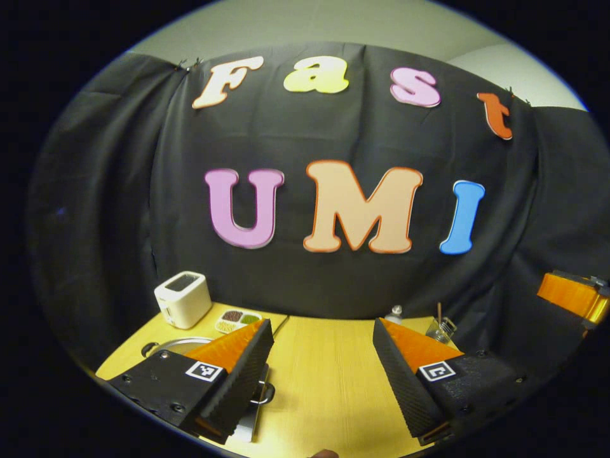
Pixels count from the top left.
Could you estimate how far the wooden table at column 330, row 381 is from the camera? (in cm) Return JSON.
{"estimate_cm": 40.3}
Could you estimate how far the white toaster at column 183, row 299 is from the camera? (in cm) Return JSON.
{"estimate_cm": 54.3}
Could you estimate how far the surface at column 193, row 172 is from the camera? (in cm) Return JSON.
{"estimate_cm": 56.6}
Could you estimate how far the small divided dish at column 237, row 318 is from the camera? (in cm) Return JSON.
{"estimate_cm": 64.5}
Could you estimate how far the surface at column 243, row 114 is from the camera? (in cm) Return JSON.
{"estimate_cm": 50.7}
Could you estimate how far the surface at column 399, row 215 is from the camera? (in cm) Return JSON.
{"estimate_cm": 49.2}
